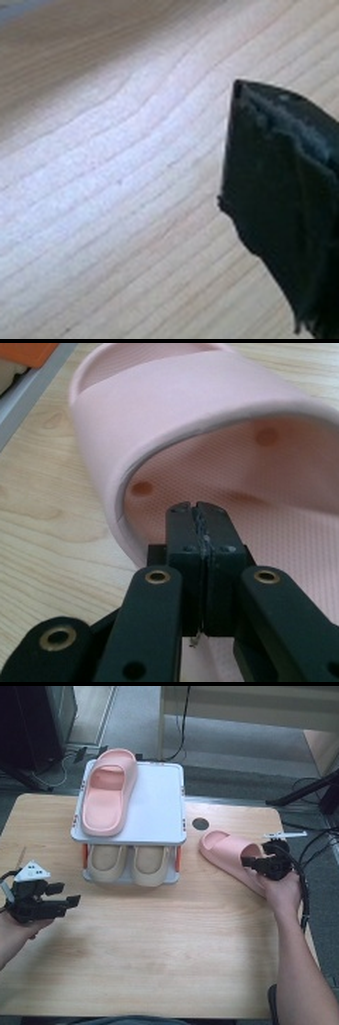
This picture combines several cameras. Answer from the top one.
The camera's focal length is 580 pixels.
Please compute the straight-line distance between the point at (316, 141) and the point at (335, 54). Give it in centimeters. Somewhere around 16.8 centimeters.
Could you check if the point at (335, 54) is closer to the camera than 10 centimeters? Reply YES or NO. NO.
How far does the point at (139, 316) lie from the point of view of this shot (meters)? Close to 0.176 meters.
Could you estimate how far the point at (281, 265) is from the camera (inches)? It's 3.8 inches away.
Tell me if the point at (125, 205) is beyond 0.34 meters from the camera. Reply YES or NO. NO.
